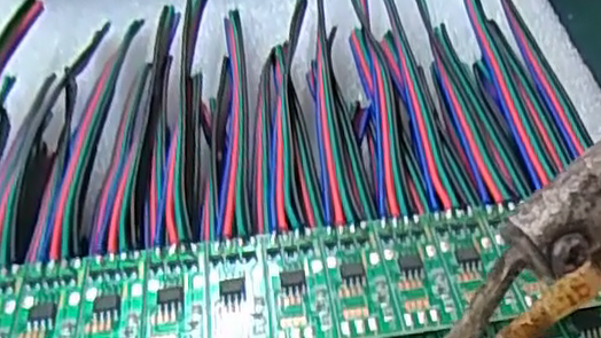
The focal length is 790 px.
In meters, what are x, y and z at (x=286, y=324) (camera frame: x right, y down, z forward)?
(-0.002, 0.030, 0.151)

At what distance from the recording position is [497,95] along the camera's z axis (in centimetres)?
21.6

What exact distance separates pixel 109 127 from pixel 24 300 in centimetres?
7.0

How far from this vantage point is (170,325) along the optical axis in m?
0.153

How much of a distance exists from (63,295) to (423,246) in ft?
0.242

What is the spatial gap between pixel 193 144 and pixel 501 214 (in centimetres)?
8.0

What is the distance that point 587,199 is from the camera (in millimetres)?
121

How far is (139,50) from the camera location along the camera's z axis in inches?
9.35

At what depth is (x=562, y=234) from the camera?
0.121 meters

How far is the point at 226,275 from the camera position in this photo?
0.163 m

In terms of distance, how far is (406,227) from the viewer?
17.1 centimetres

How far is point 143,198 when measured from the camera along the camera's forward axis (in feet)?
0.595

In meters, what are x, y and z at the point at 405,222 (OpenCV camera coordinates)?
(0.023, 0.012, 0.172)

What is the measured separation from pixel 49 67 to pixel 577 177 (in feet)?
0.557

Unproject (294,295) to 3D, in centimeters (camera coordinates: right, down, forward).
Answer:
(-0.1, 2.5, 15.7)

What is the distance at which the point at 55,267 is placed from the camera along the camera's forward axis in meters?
0.169

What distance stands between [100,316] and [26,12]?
112 mm
